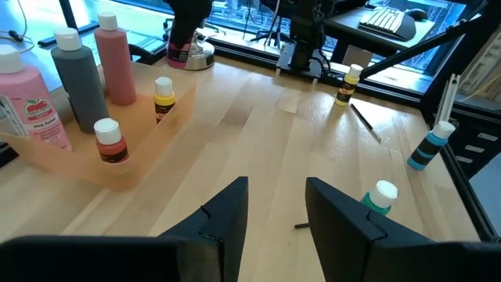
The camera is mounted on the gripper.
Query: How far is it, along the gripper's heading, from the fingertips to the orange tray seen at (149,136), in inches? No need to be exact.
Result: around 10 inches
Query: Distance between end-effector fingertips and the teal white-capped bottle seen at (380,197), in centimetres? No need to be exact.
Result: around 24 centimetres
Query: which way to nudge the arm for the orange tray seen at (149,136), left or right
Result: left
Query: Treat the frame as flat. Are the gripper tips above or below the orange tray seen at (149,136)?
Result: below
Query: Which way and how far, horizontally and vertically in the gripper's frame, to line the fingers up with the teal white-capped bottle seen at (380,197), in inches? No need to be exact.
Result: right 6 inches, then down 4 inches
